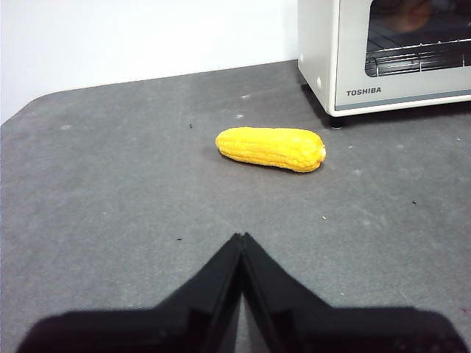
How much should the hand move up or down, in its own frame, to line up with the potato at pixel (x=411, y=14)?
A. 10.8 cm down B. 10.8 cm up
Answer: B.
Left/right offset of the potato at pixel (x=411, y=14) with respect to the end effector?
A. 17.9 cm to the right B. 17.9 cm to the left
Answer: A.
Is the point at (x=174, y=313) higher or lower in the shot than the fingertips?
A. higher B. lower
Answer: B.
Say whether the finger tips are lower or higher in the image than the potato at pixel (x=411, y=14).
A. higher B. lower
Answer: B.
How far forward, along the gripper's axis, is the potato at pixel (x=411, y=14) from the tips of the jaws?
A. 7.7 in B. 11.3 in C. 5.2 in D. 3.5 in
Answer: B.
